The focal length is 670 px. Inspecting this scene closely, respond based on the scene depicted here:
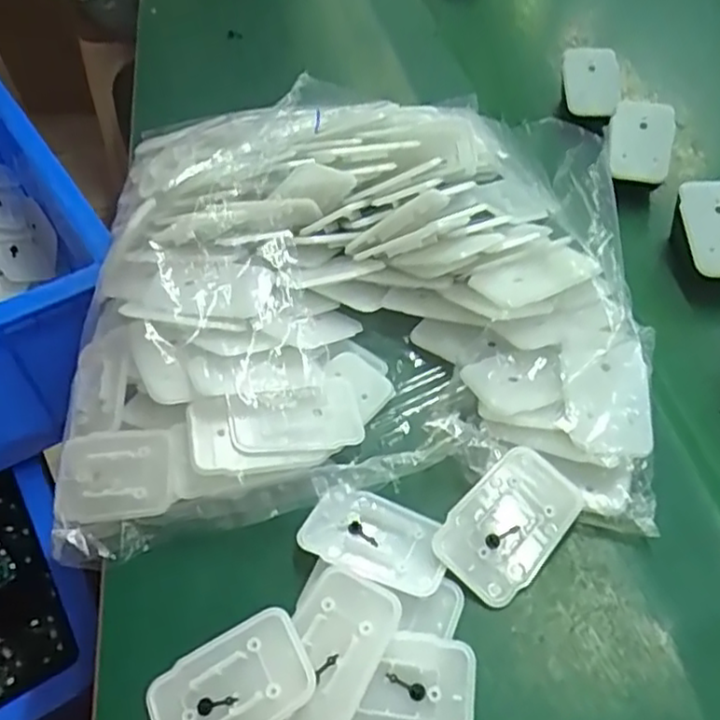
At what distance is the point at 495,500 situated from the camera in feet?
1.032

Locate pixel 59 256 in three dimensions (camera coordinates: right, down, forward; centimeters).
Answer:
(-25.6, -8.9, 57.4)

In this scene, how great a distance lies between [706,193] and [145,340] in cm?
33.6

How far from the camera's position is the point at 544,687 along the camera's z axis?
0.279m

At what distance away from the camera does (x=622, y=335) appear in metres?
0.343

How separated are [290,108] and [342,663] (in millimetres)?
287

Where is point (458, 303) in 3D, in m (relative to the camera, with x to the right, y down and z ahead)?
(0.055, -0.032, 0.380)

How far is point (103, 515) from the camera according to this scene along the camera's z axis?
332mm

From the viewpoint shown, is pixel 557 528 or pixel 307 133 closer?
pixel 557 528

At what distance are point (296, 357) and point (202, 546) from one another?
104mm

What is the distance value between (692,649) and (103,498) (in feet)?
0.908

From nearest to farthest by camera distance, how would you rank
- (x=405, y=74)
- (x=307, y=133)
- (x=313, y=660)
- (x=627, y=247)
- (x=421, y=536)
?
1. (x=313, y=660)
2. (x=421, y=536)
3. (x=307, y=133)
4. (x=627, y=247)
5. (x=405, y=74)

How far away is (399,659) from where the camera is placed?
0.283 metres

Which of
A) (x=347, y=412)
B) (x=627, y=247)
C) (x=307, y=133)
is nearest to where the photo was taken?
(x=347, y=412)

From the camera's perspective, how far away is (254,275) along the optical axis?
0.369m

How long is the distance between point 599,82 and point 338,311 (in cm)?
28.3

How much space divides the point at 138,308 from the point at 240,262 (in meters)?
0.060

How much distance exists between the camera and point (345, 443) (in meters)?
0.349

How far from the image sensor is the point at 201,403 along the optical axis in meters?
0.339

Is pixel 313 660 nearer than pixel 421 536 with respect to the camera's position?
Yes

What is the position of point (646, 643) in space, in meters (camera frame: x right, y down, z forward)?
(0.122, 0.120, 0.286)

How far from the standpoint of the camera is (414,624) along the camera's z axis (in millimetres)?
294

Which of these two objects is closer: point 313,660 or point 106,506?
point 313,660
